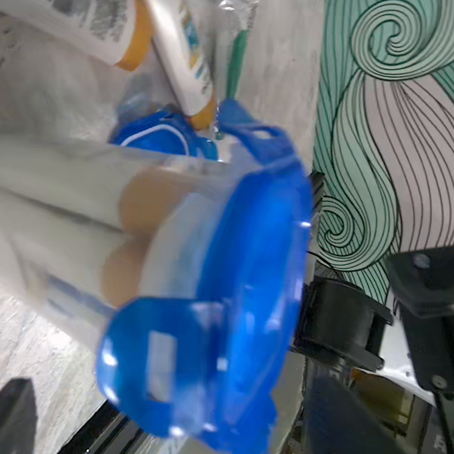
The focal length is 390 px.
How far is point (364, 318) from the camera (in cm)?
42.5
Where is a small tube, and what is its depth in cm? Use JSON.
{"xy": [178, 42], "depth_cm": 26.8}
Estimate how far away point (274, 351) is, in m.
0.12
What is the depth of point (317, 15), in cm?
55.4
